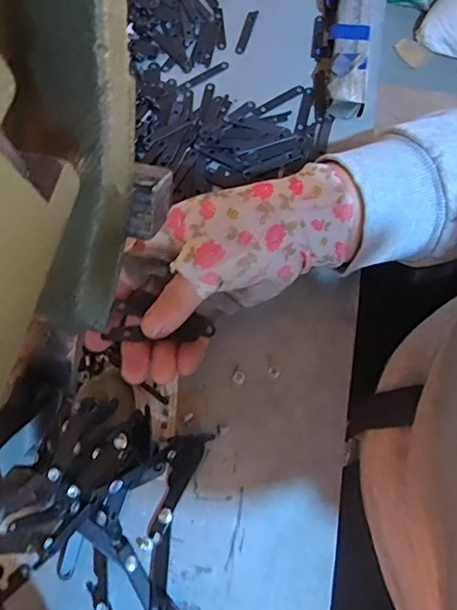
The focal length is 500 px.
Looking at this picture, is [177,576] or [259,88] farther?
[259,88]

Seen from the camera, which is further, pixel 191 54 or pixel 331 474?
pixel 191 54

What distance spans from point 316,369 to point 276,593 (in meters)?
0.12

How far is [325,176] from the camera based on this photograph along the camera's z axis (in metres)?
0.28

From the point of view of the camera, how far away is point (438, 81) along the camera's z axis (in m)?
1.39

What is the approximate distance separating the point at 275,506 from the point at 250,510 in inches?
0.60

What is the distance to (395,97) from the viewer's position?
1429 mm

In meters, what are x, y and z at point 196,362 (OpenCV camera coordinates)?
(-0.017, 0.029, 0.290)

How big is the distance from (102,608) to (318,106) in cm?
36.6

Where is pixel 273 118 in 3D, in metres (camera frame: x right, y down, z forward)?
(0.037, -0.155, 0.391)

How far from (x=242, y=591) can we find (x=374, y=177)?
24.7 cm

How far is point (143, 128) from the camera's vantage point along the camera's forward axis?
1.264 ft

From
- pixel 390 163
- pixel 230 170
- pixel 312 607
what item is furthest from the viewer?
pixel 230 170

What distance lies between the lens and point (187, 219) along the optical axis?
27.5cm

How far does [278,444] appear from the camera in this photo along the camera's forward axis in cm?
33.6

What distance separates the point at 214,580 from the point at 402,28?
154.1cm

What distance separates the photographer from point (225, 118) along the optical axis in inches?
15.15

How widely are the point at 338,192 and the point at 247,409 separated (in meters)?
0.15

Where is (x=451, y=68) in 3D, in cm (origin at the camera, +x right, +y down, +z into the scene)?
(66.4, -70.1, 136.0)

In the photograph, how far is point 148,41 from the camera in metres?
0.41

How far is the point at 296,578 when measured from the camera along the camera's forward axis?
320 mm

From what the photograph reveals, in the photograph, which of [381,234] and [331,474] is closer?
[381,234]

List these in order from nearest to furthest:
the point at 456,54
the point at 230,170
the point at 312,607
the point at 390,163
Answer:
the point at 390,163 → the point at 312,607 → the point at 230,170 → the point at 456,54
